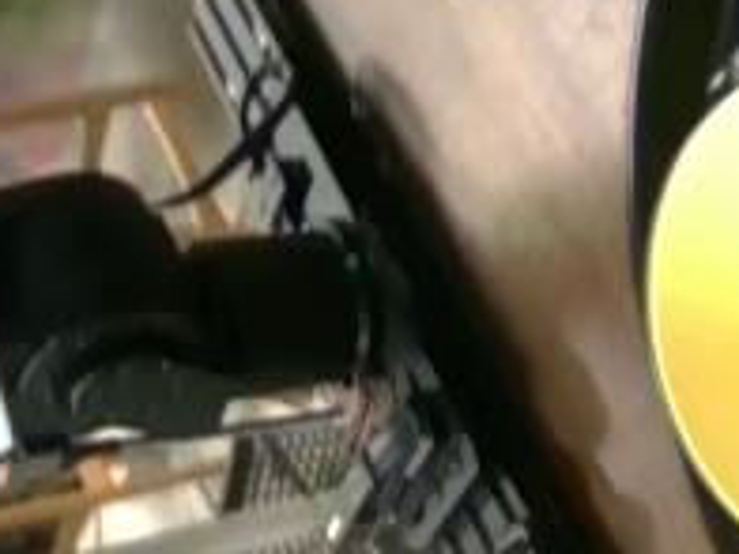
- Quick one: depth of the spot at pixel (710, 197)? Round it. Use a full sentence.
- From the viewpoint of this photo, the spot at pixel (710, 197) is 30 cm away.
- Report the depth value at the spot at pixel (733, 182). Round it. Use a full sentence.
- From the lens, the spot at pixel (733, 182) is about 30 cm away.
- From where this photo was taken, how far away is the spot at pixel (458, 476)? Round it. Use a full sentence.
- In this image, the depth of the spot at pixel (458, 476) is roughly 45 cm.
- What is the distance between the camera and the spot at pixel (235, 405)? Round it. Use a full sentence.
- The camera's distance to the spot at pixel (235, 405) comes out to 48 cm.
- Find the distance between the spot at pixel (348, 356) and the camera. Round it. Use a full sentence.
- The camera depth at the spot at pixel (348, 356) is 48 cm.
